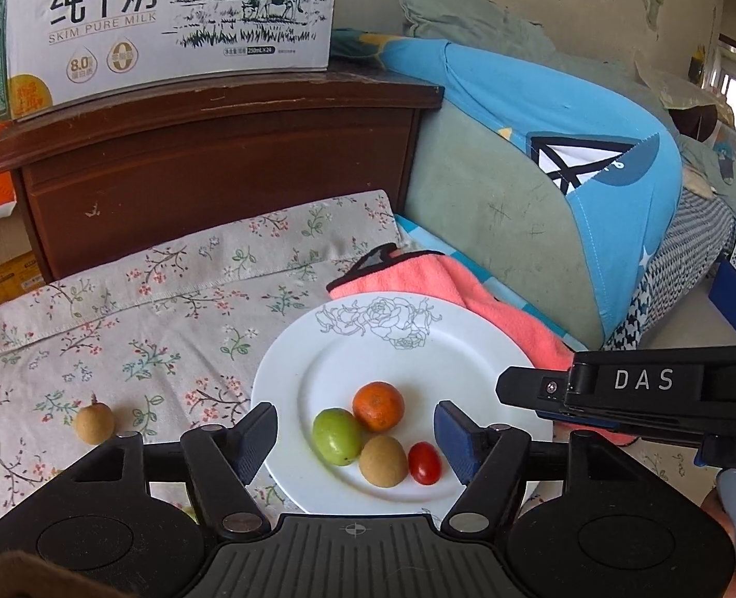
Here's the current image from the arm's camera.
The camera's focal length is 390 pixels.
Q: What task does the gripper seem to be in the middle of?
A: Putting fruit on a plate
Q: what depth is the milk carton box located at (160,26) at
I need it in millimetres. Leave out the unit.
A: 255
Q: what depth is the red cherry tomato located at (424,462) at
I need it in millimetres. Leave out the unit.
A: 202
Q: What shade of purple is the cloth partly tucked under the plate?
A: It isn't purple; it's coral pink.
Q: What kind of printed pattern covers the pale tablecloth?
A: Floral
